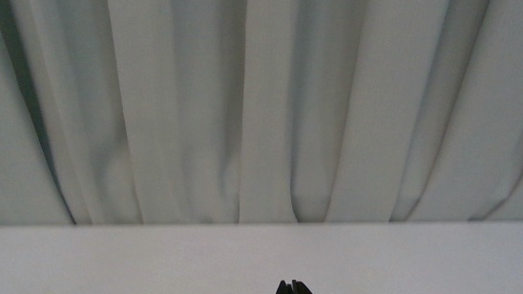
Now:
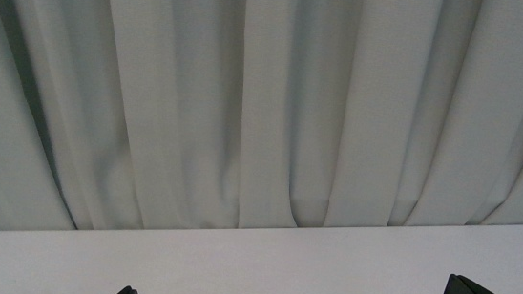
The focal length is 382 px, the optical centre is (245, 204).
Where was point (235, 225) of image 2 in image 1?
[235, 221]
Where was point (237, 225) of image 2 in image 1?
[237, 221]
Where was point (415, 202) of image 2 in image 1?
[418, 199]
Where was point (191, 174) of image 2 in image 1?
[191, 170]
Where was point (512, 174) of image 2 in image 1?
[517, 170]
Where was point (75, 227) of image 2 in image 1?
[74, 222]
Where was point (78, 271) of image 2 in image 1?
[77, 269]
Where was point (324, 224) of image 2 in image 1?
[326, 220]
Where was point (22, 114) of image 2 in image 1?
[18, 109]
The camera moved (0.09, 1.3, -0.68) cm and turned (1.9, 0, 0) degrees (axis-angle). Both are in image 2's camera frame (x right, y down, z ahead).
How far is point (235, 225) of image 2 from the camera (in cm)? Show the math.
In image 1: (235, 221)
Lens distortion: small
With the camera's turn undone = (235, 221) rotated by (-1.9, 0, 0) degrees = (235, 234)
Disparity in y = 234 − 225 = 9 px, too small to triangulate
Estimated depth ≈ 59.0 cm
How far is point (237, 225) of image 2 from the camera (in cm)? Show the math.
In image 1: (237, 221)
Lens distortion: small
With the camera's turn undone = (237, 221) rotated by (-1.9, 0, 0) degrees = (237, 234)
Disparity in y = 234 − 225 = 9 px, too small to triangulate
Estimated depth ≈ 59.0 cm
